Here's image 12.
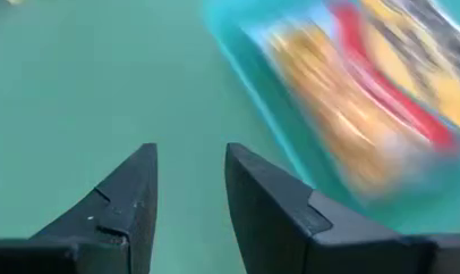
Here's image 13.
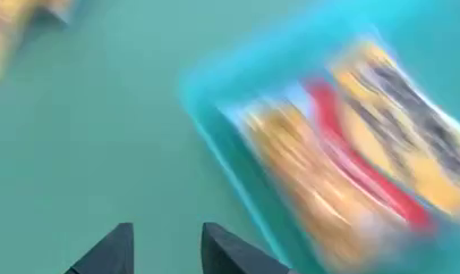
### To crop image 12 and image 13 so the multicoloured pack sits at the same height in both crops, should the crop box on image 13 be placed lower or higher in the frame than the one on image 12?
Lower.

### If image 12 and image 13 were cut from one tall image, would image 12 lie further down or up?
Down.

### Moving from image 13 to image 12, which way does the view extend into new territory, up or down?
Down.

